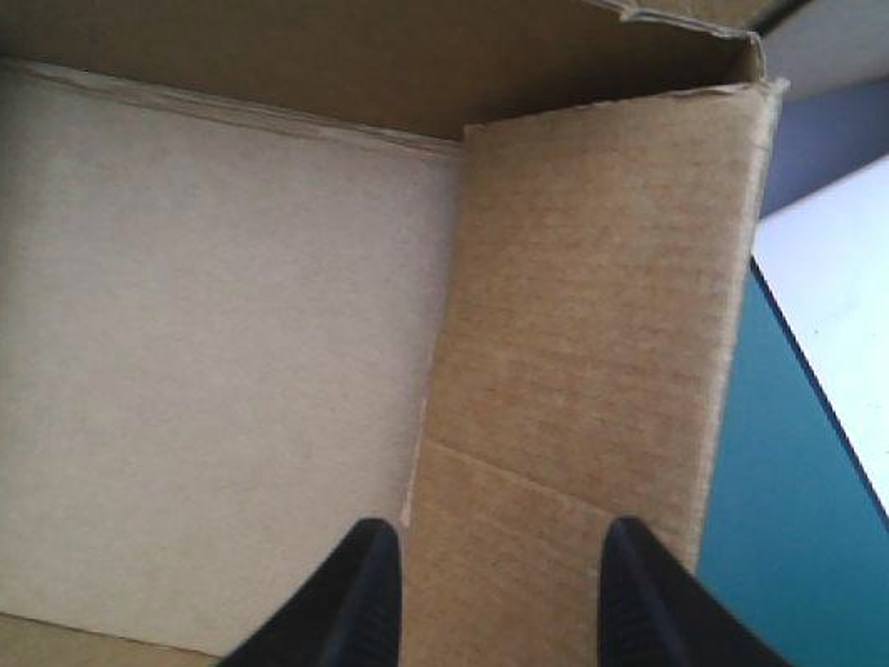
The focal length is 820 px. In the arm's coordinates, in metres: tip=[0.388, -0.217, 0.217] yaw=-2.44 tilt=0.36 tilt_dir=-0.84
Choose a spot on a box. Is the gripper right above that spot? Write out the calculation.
Box: pixel (239, 245)
Spot straight below the gripper: (493, 459)
Error right in the picture ~ -0.082 m
Error up in the picture ~ 0.067 m
Picture right, in the arm's axes = (cos(yaw), sin(yaw)) = (cos(-2.44), sin(-2.44)) = (-0.764, -0.645)
Picture up, in the arm's axes = (-sin(yaw), cos(yaw)) = (0.645, -0.764)
Move = error right * picture right + error up * picture up = -0.082 * (-0.764, -0.645) + 0.067 * (0.645, -0.764) = (0.106, 0.002) m
Goal = tip + move = (0.388, -0.217) + (0.106, 0.002) = (0.494, -0.215) m
Distance to move = sqrt(0.106**2 + 0.002**2) = 0.106 m
Lined up (within 0.02 m)? 0.106 >= 0.02, so no
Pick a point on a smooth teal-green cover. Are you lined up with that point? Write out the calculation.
Smooth teal-green cover: pixel (801, 557)
Spot straight below the gripper: (493, 459)
Error right in the picture ~ 0.101 m
Error up in the picture ~ -0.029 m
Picture right, in the arm's axes = (cos(yaw), sin(yaw)) = (cos(-2.44), sin(-2.44)) = (-0.764, -0.645)
Picture up, in the arm's axes = (-sin(yaw), cos(yaw)) = (0.645, -0.764)
Move = error right * picture right + error up * picture up = 0.101 * (-0.764, -0.645) + (-0.029) * (0.645, -0.764) = (-0.096, -0.043) m
Goal = tip + move = (0.388, -0.217) + (-0.096, -0.043) = (0.292, -0.260) m
Distance to move = sqrt((-0.096)**2 + (-0.043)**2) = 0.105 m
Lined up (within 0.02 m)? 0.105 >= 0.02, so no
